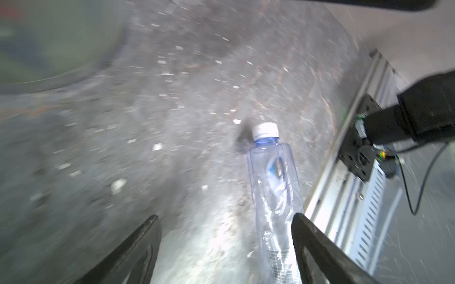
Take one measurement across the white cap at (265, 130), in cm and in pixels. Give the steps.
Real span ≈ 3.3 cm
Opposite edges: (252, 133), (277, 128)
Apparent span = √((277 − 252)² + (133 − 128)²) = 25 px
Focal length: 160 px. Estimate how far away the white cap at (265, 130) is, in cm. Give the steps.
Depth = focal length × real span / apparent span = 160 × 3.3 / 25 = 21.1 cm
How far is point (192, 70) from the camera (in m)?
0.237
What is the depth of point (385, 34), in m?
0.453
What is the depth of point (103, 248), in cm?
14.7
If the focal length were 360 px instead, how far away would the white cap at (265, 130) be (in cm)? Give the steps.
Depth = focal length × real span / apparent span = 360 × 3.3 / 25 = 47.5 cm
